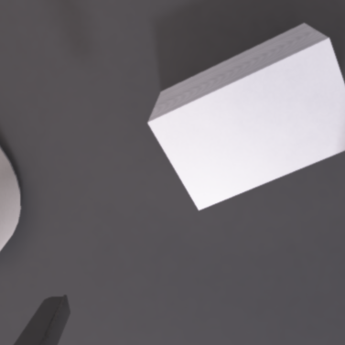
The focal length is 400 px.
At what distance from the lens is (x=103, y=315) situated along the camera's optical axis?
209 mm

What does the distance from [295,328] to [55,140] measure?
15.1 cm

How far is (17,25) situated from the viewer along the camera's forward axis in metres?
0.146

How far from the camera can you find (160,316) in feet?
0.678

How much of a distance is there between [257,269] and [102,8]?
0.430ft

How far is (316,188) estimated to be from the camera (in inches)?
6.48

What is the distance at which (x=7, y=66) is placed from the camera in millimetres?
154

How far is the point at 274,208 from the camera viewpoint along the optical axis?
0.171 metres

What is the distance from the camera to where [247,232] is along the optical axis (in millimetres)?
178

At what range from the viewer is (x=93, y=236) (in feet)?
0.612

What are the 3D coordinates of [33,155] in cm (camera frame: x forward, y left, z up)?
(17.0, 5.6, 0.7)

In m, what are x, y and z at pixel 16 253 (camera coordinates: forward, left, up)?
(0.195, 0.072, -0.038)
